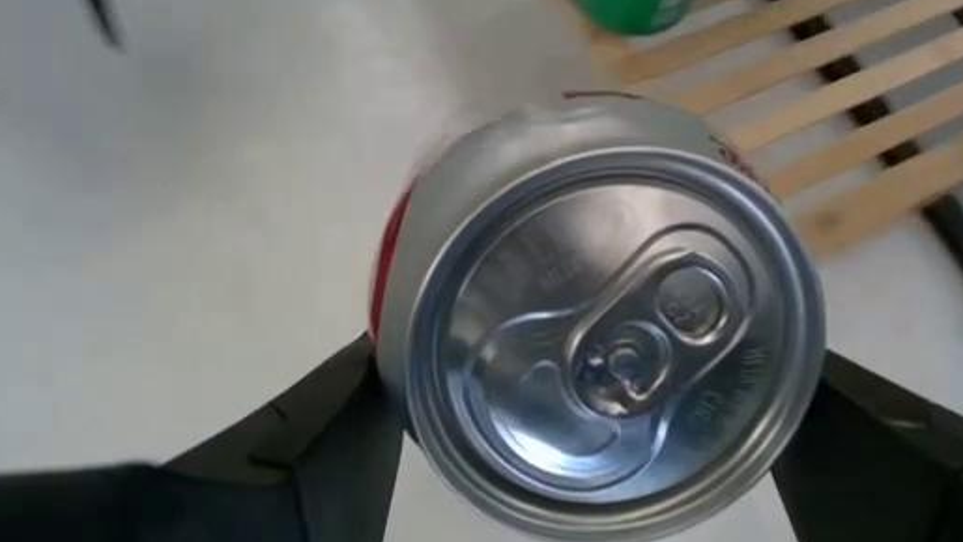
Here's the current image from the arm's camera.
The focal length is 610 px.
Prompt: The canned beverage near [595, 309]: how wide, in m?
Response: 0.056 metres

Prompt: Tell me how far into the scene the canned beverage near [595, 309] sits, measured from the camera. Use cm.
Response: 8.0 centimetres

